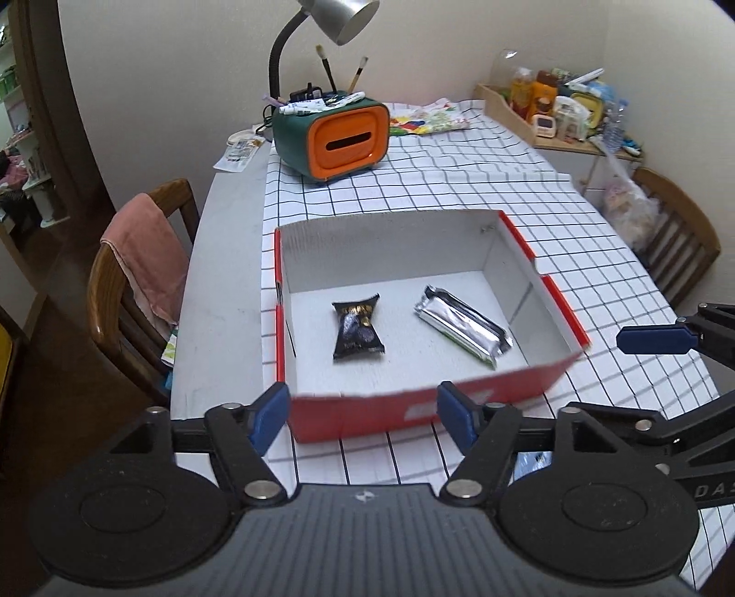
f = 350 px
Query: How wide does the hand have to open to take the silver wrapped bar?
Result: Edge to edge, the silver wrapped bar spans 48 mm.
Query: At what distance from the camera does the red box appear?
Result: Seen from the camera, the red box lies at a depth of 273 mm.
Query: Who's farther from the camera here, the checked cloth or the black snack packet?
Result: In terms of distance to the camera, between the checked cloth and the black snack packet the larger belongs to the checked cloth.
